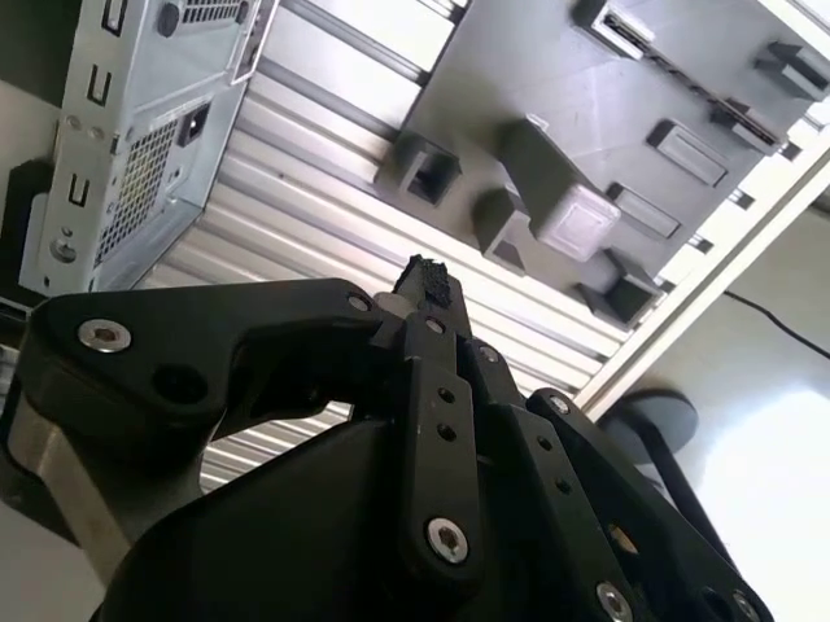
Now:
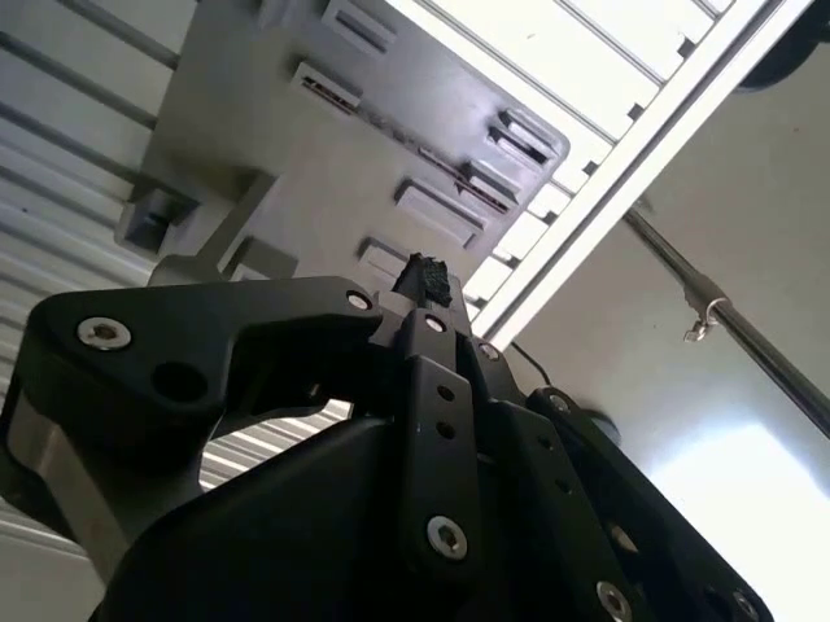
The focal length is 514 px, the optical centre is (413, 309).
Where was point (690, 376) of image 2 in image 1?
[766, 347]
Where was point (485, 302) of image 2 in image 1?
[710, 245]
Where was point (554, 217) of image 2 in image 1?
[798, 151]
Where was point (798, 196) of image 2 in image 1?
out of view
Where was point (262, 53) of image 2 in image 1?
out of view
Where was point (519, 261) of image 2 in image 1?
[753, 200]
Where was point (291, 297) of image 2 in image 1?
on the gripper
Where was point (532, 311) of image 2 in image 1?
[755, 253]
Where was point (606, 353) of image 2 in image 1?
hidden
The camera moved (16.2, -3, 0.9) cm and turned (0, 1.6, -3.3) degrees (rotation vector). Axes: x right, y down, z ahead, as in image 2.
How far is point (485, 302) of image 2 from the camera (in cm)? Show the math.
Same point in image 1: (710, 245)
Lens distortion: small
Without the rotation = (710, 245) rotated by (0, -1.6, 3.3) degrees = (694, 263)
Parallax in x = 694 - 485 = 209 px
Pixels from centre = 694 - 413 = 281 px
Depth = (focal length * move right - pixels from centre * move ahead) / parallax = (514 * 16.2 - 281 * 0.9) / 209 = (8326.8 - 252.9) / 209 = 8073.9 / 209 = 38.6 cm
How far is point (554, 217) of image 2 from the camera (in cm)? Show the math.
Same point in image 1: (798, 151)
Lens distortion: small
Without the rotation = (798, 151) rotated by (0, -1.6, 3.3) degrees = (784, 176)
Parallax in x = 784 - 554 = 230 px
Pixels from centre = 784 - 413 = 371 px
Depth = (focal length * move right - pixels from centre * move ahead) / parallax = (514 * 16.2 - 371 * 0.9) / 230 = (8326.8 - 333.9) / 230 = 7992.9 / 230 = 34.8 cm
